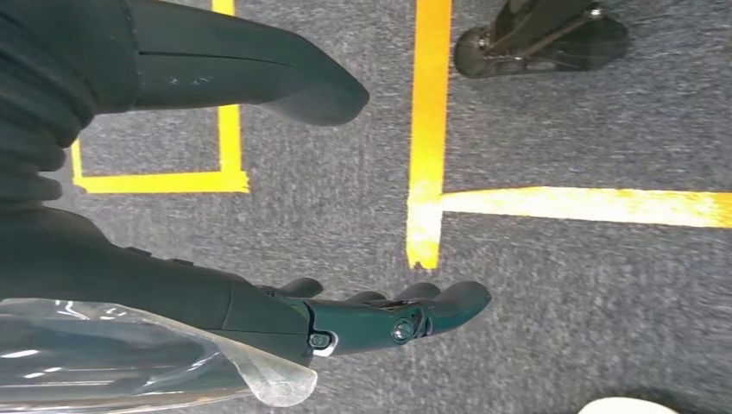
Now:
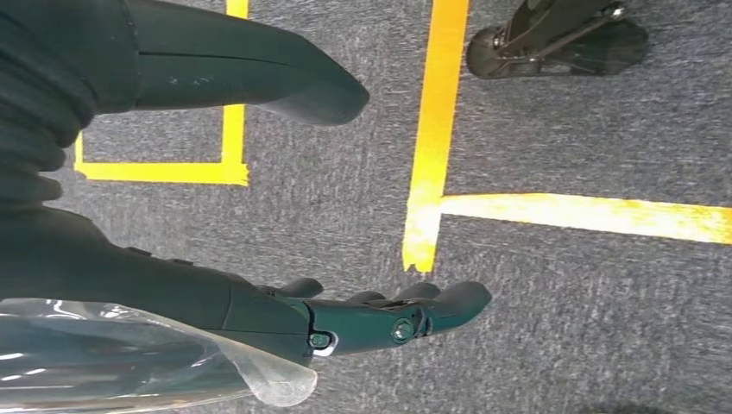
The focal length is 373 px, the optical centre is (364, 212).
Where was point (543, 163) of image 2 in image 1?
[537, 158]
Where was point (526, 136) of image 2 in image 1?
[517, 132]
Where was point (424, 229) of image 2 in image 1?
[426, 227]
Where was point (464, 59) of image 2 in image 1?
[452, 59]
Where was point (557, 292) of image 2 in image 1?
[560, 282]
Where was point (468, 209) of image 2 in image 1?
[468, 205]
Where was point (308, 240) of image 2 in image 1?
[313, 243]
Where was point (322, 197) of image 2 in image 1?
[323, 201]
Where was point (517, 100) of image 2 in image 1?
[510, 97]
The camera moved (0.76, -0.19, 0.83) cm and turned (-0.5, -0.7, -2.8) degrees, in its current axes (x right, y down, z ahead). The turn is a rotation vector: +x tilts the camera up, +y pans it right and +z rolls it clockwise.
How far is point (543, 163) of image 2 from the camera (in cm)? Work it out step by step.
Same point in image 1: (537, 158)
Lens distortion: small
With the camera's turn undone = (537, 158) rotated by (0.5, 0.7, 2.8) degrees = (545, 163)
Disparity in x = 545 − 543 = 2 px, too small to triangulate
Estimated depth ≈ 39.3 cm
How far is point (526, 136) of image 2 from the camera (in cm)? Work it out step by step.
Same point in image 1: (517, 132)
Lens distortion: small
With the camera's turn undone = (517, 132) rotated by (0.5, 0.7, 2.8) degrees = (526, 136)
Disparity in x = 526 − 526 = 0 px, too small to triangulate
Estimated depth ≈ 39.9 cm
